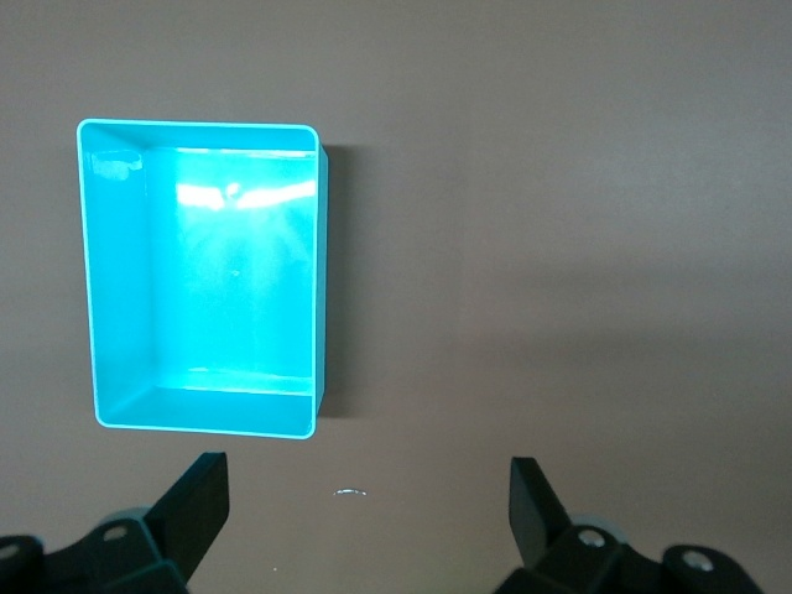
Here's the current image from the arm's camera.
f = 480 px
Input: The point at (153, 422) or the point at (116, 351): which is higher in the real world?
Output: point at (153, 422)
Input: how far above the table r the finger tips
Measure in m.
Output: 0.427
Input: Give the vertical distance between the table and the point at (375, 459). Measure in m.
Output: 0.000
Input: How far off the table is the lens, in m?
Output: 0.579
